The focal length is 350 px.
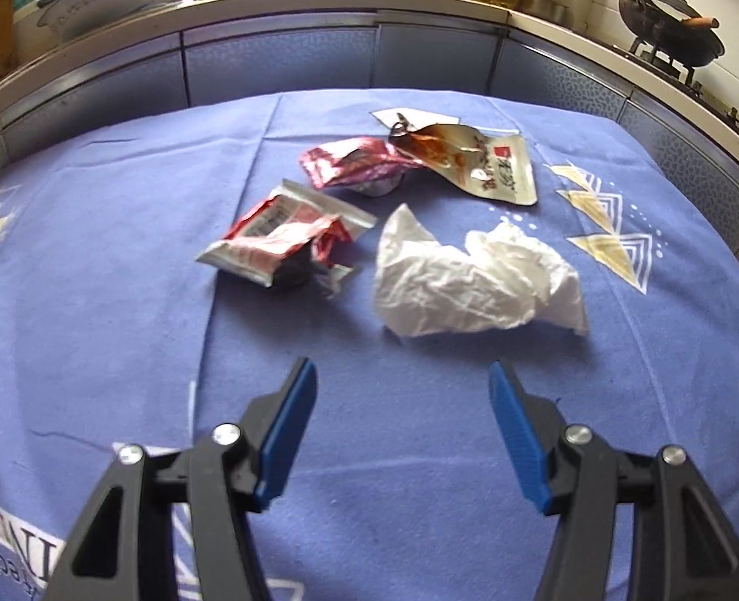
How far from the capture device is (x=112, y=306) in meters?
0.171

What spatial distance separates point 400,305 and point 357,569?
0.404 feet

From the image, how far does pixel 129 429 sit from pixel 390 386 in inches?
5.28

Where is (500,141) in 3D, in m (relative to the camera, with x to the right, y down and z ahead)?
(0.114, -0.141, 0.271)

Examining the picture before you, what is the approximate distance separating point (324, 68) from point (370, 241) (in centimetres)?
54.8

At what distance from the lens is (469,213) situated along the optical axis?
0.766 ft

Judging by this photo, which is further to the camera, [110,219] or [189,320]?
[110,219]

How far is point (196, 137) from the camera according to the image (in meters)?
0.285

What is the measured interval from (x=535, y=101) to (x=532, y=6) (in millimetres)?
474

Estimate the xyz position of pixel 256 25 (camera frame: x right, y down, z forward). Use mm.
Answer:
(-206, -460, 436)

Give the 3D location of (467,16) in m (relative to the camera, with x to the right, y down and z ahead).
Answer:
(0.208, -0.649, 0.581)

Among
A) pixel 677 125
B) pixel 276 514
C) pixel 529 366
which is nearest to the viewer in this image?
pixel 276 514

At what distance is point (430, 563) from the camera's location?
0.114m

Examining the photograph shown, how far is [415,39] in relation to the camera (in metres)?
0.597

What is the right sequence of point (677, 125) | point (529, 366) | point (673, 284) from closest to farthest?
1. point (529, 366)
2. point (673, 284)
3. point (677, 125)

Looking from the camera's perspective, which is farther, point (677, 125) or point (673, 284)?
point (677, 125)

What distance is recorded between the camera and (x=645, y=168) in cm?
30.0

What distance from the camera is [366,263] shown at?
0.663 ft

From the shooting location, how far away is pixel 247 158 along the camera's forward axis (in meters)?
0.257

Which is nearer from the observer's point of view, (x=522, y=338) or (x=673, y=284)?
(x=522, y=338)

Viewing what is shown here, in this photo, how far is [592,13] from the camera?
2.365 ft

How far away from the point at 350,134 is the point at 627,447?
12.34 inches

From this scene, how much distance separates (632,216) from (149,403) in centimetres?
37.0
